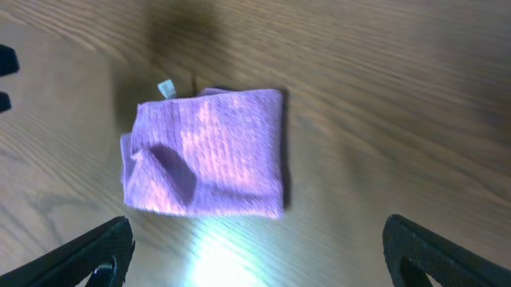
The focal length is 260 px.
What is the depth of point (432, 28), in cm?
26.5
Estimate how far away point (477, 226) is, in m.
0.22
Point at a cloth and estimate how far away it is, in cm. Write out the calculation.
Location: (201, 144)
Edge pixels: (121, 153), (279, 153)
Size in the image = 279 - 121 = 158 px
True size: about 16.4 cm
Distance = focal length * true size / size in the image = 260 * 16.4 / 158 = 27.0 cm
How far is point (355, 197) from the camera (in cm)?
25.1
